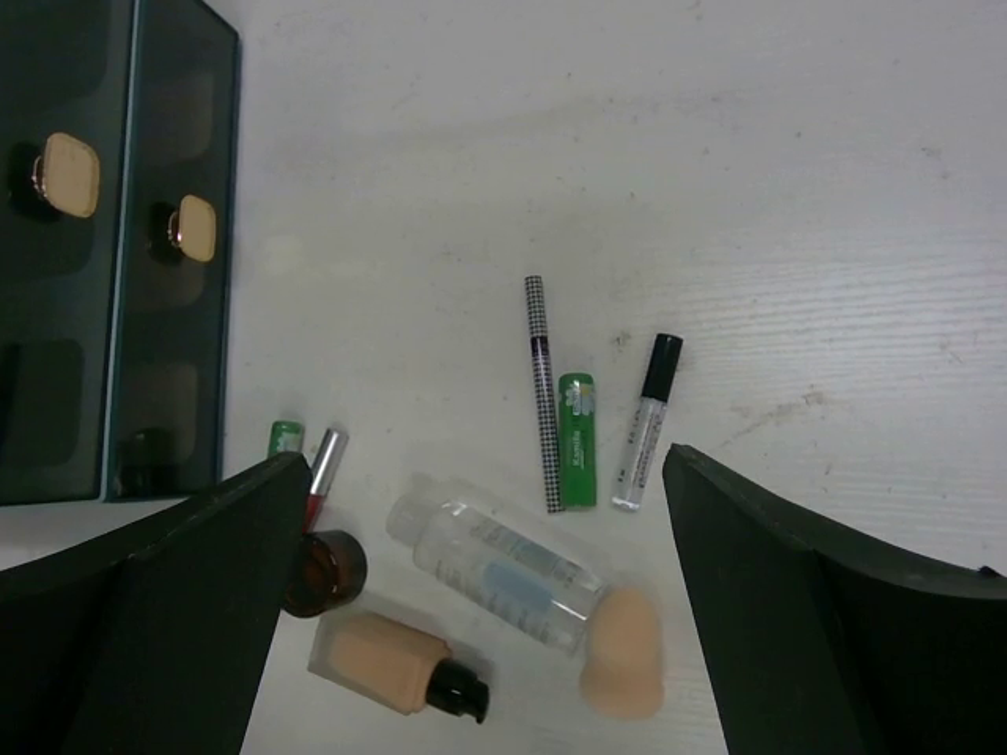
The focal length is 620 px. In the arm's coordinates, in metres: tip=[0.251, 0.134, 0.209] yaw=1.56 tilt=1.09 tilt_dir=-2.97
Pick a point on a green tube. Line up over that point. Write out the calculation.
Green tube: pixel (578, 480)
Spot straight below the gripper: (619, 481)
Offset right in the image ≈ -0.018 m
Offset up in the image ≈ 0.001 m
Image right, in the arm's axes = (cos(yaw), sin(yaw)) = (cos(1.56), sin(1.56)) = (0.011, 1.000)
Image up, in the arm's axes = (-sin(yaw), cos(yaw)) = (-1.000, 0.011)
Move = offset right × image right + offset up × image up = -0.018 × (0.011, 1.000) + 0.001 × (-1.000, 0.011) = (-0.001, -0.018) m
Goal = tip + move = (0.251, 0.134) + (-0.001, -0.018) = (0.250, 0.116) m
Distance to move = √((-0.001)² + (-0.018)²) = 0.018 m
Lined up already (within 0.02 m)? 0.018 < 0.02, so yes
